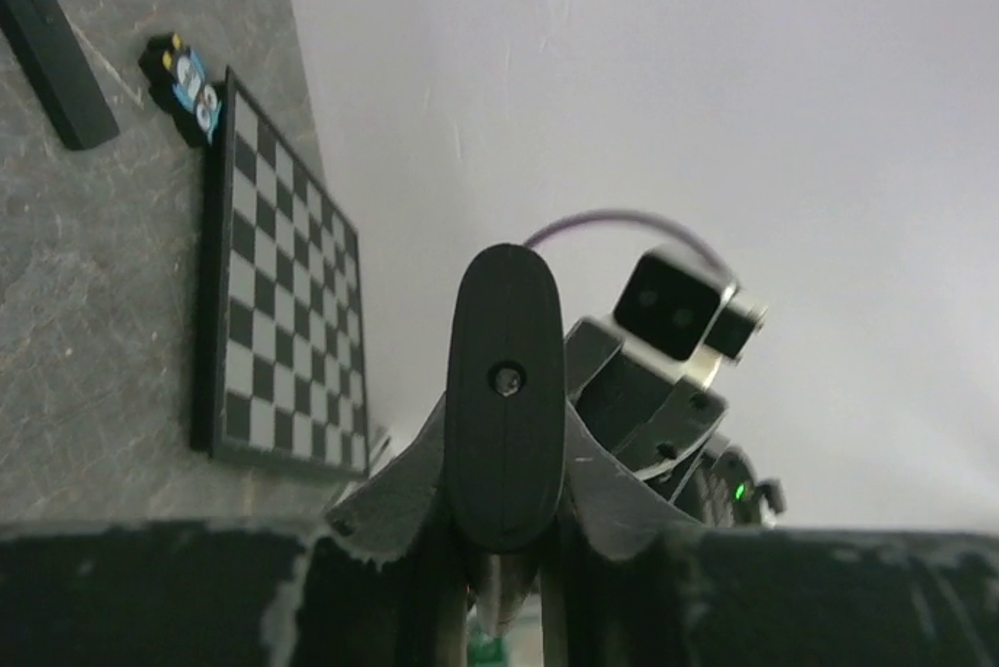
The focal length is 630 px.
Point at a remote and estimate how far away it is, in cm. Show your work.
Location: (57, 89)
Edge pixels: (21, 65), (74, 36)
Size in pixels = √((74 − 21)² + (65 − 36)²) = 60 px
Real size ≈ 3.4 cm
Distance = focal length × real size ÷ size in pixels = 630 × 3.4 ÷ 60 = 35.7 cm
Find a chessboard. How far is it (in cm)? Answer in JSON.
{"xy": [283, 377], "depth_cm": 52.8}
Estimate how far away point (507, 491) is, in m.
0.073
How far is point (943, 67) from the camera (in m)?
0.749
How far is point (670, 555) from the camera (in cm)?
3.5
